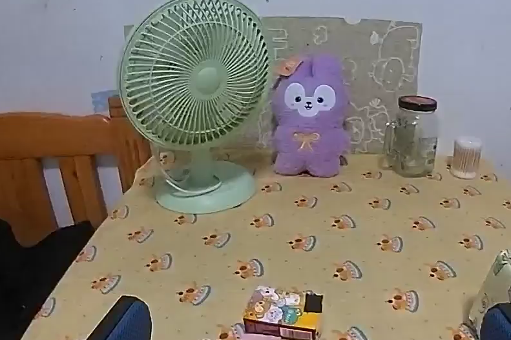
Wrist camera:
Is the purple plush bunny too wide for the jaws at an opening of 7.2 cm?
yes
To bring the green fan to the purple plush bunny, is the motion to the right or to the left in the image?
right
